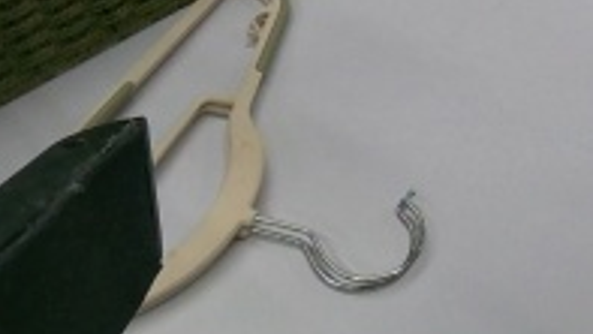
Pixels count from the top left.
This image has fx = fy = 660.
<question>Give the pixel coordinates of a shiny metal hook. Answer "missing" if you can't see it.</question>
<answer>[362, 281]</answer>
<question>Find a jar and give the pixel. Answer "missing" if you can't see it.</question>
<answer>missing</answer>
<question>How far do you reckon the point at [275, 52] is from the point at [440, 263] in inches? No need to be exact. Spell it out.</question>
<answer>eight inches</answer>
